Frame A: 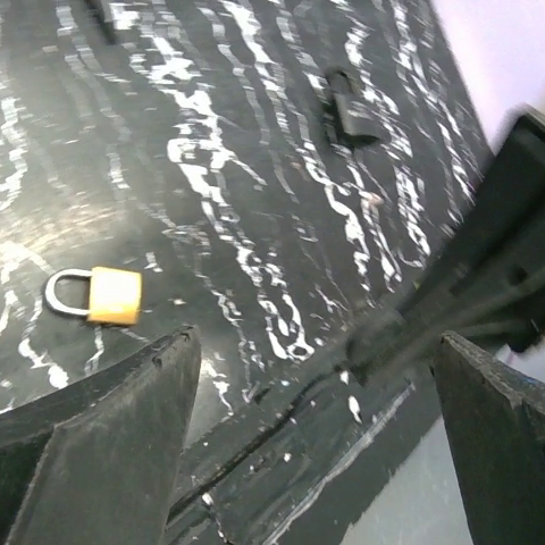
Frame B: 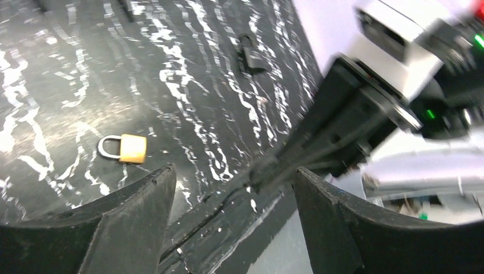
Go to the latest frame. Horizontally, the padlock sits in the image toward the left.
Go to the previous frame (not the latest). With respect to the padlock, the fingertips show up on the right side of the frame.
